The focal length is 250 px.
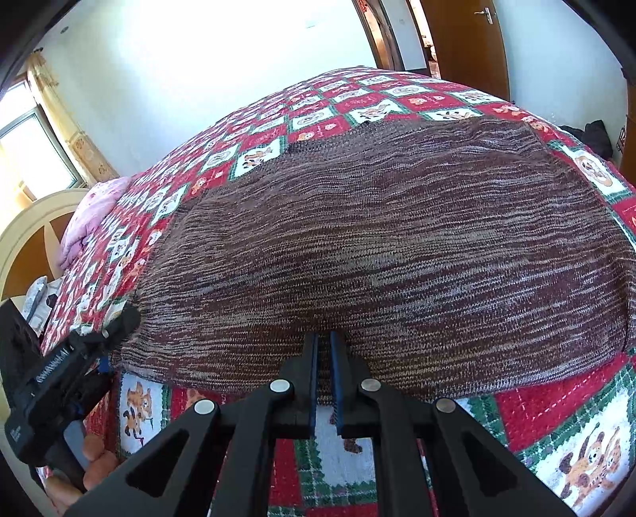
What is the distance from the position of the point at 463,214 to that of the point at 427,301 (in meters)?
0.062

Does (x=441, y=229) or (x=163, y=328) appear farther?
(x=163, y=328)

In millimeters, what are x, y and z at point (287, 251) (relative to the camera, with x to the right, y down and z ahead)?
(-21, -14, 149)

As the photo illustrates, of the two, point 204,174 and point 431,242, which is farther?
point 204,174

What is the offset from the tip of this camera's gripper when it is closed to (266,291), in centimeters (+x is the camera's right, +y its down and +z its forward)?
(-3.3, -2.6, 1.3)

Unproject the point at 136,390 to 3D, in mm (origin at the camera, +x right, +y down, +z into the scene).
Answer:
(-156, 98, 145)

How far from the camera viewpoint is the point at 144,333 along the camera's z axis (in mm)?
164

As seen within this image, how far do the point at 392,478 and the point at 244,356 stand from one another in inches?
4.22

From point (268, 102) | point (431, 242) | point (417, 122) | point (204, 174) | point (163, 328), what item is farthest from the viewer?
point (268, 102)

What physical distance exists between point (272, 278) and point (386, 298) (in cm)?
6.8

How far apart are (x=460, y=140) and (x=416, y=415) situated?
0.206 m

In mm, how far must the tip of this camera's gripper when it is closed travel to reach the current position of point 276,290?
40

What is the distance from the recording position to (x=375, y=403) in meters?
0.066

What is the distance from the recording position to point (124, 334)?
0.474ft

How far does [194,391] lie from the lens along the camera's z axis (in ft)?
0.421

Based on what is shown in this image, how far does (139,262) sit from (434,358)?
367mm

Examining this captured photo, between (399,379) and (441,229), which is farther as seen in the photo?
(441,229)

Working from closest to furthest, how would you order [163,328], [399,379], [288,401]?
[288,401], [399,379], [163,328]

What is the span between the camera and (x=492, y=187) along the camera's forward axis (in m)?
0.126

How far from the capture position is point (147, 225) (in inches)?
14.30

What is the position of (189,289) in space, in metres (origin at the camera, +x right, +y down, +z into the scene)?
(-0.102, 0.012, 0.170)

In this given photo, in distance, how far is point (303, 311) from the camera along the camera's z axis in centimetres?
12.9

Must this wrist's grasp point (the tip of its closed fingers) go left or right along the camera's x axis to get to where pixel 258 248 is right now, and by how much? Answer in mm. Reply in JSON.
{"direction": "left", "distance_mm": 43}

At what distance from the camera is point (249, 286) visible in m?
0.149

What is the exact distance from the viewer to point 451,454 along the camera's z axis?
4.1 centimetres

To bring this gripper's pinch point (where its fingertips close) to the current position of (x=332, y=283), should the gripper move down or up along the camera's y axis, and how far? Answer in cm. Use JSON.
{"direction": "up", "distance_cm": 3.1}

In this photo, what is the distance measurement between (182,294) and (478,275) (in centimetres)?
20.0
